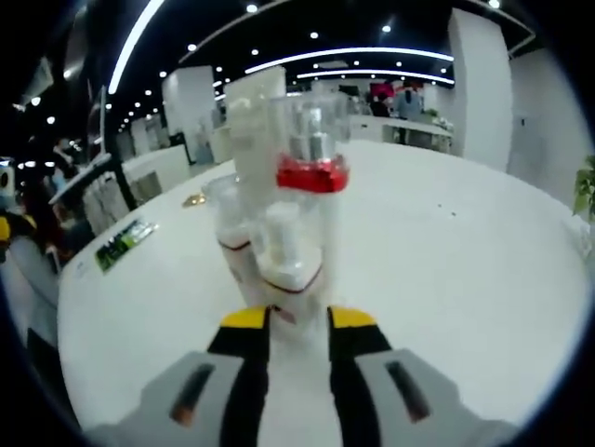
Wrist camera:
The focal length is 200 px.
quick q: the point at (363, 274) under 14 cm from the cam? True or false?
false
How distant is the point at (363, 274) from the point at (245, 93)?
197 mm
